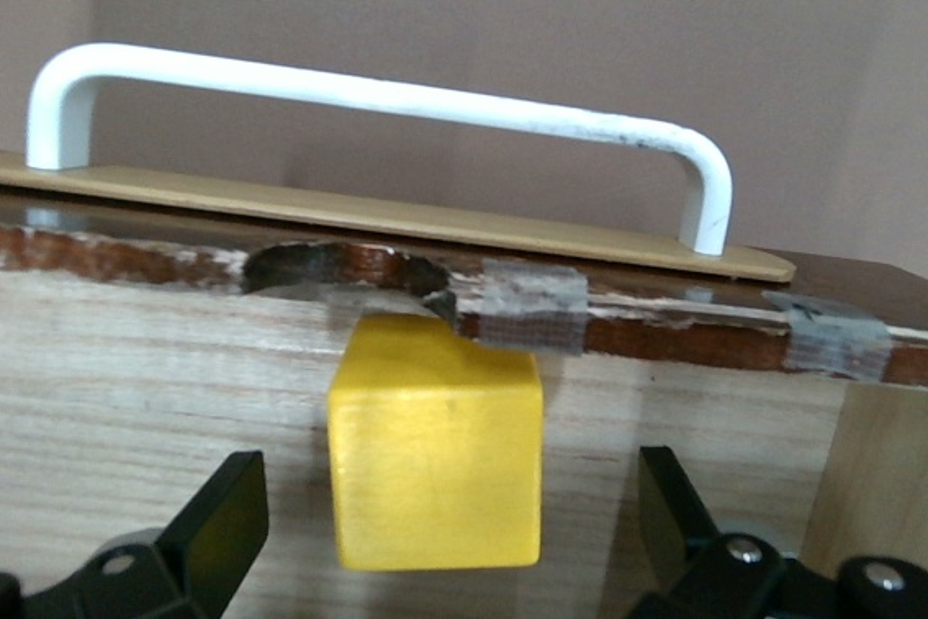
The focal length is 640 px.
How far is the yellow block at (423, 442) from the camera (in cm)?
14.1
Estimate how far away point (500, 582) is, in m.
0.204
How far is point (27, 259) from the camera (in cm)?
10.8
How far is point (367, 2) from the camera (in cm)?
27.5
